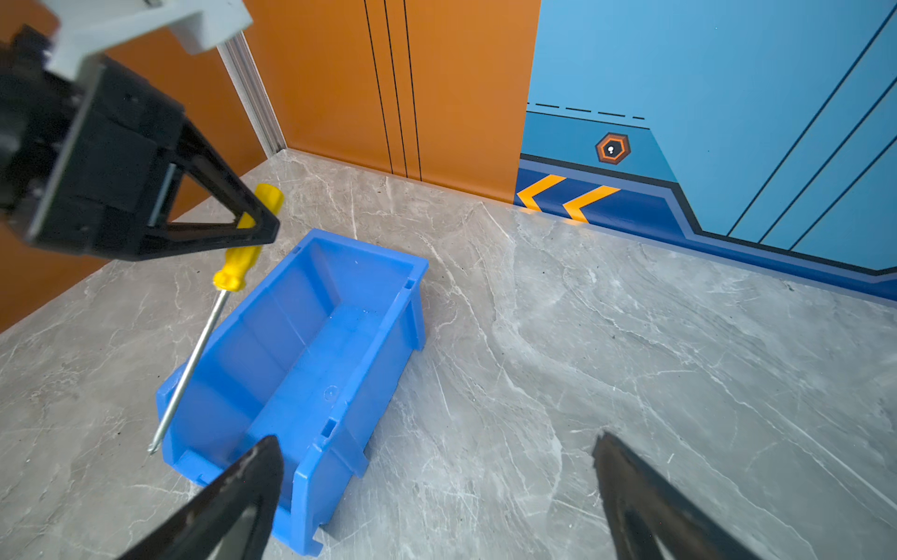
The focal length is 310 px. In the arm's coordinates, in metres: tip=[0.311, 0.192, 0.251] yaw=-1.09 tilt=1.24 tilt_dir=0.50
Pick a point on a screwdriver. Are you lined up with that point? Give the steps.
Screwdriver: at (241, 257)
Spot straight below the gripper: (454, 542)
Gap right in the picture ≈ -0.118 m
Gap up in the picture ≈ 0.109 m
Picture right, in the arm's axes = (cos(yaw), sin(yaw)) = (cos(-1.09), sin(-1.09)) = (0.462, -0.887)
Picture up, in the arm's axes = (-sin(yaw), cos(yaw)) = (0.887, 0.462)
Move = gap right · picture right + gap up · picture up = -0.118 · (0.462, -0.887) + 0.109 · (0.887, 0.462) = (0.042, 0.155) m
New position = tip + move = (0.311, 0.192) + (0.042, 0.155) = (0.353, 0.347) m
Length of the move = √(0.042² + 0.155²) = 0.161 m
Lined up (within 0.02 m)? 0.161 ≥ 0.02, so no
